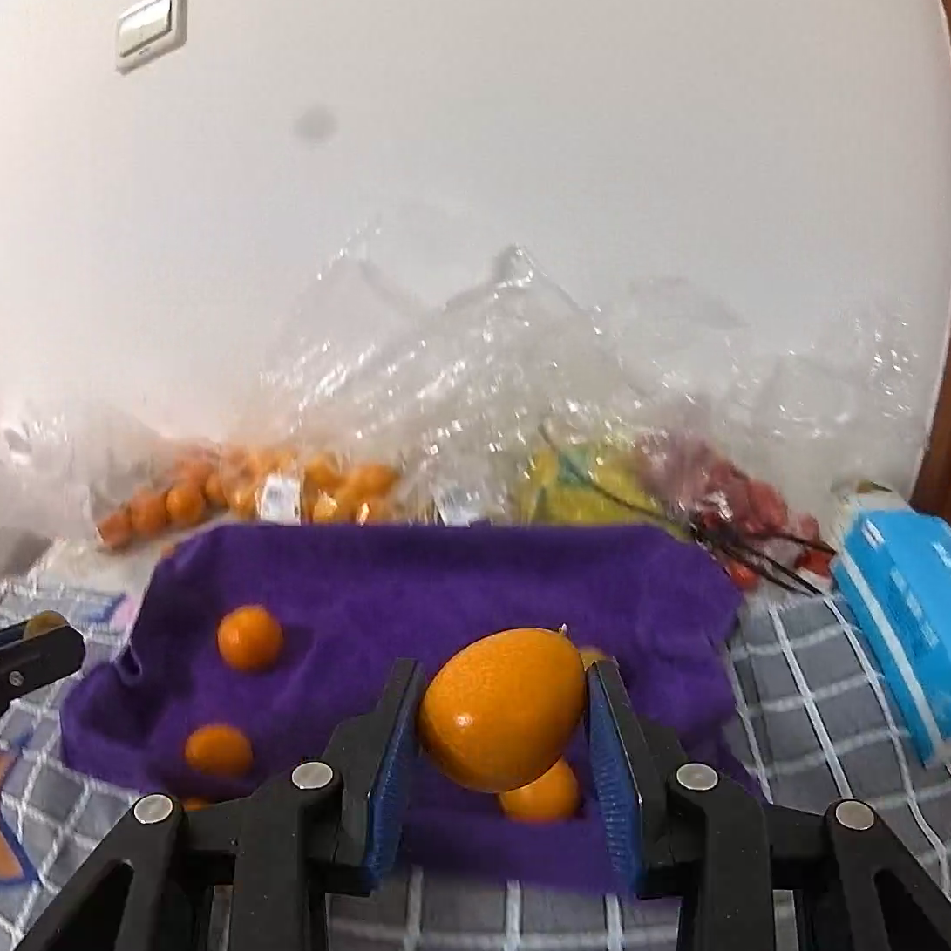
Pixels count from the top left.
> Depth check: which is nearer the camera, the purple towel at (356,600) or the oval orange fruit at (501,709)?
the oval orange fruit
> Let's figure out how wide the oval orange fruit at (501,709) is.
about 1.2 inches
